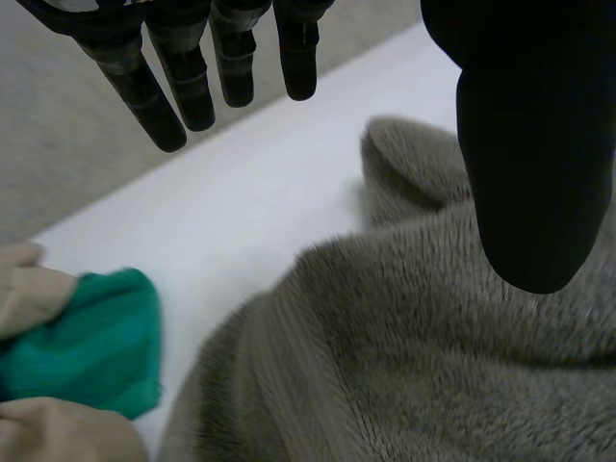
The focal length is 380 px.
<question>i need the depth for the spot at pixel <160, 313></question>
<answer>about 29.6 cm</answer>
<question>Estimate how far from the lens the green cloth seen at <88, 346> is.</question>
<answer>about 29.1 cm</answer>
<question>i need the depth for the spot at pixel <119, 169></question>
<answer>about 58.9 cm</answer>
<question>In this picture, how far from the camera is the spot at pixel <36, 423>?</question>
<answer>about 20.6 cm</answer>
